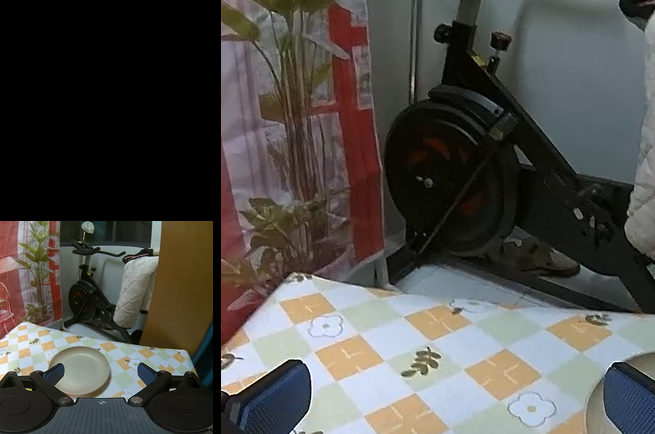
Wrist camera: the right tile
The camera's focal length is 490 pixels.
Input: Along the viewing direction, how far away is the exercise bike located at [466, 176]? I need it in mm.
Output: 1314 millimeters
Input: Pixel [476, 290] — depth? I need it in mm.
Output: 1426 millimeters
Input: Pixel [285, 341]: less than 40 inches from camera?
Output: yes
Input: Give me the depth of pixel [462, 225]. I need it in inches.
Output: 55.8 inches
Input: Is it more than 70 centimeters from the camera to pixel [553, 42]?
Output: yes
